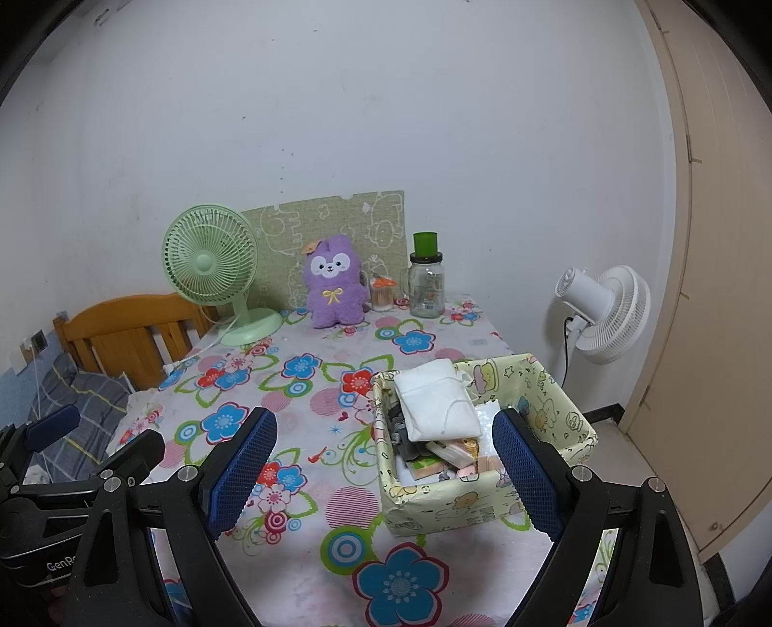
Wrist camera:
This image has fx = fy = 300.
(1) Edge to edge, how wide is the purple plush toy located at column 331, row 273? Measure in cm. Answer in JSON.
Solution: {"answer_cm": 12.2}
(2) Work out how far the green lid located at column 424, row 242 is from the camera's viewpoint. Measure in cm. Answer in JSON.
Solution: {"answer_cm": 60.0}
(3) How much distance lies between the purple plush toy located at column 331, row 273 and the white cloth located at column 438, row 410, point to point? Measure in cm. Answer in JSON.
Solution: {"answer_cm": 47.3}
(4) Distance of the white fan located at column 612, row 306 from the lens? Measure in cm. Answer in JSON.
Solution: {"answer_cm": 60.5}
(5) Is the purple plush toy located at column 331, row 273 farther from the camera than the patterned storage box located at column 516, row 379, or is it the other way around? Answer in JSON.
Solution: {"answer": "purple plush toy"}
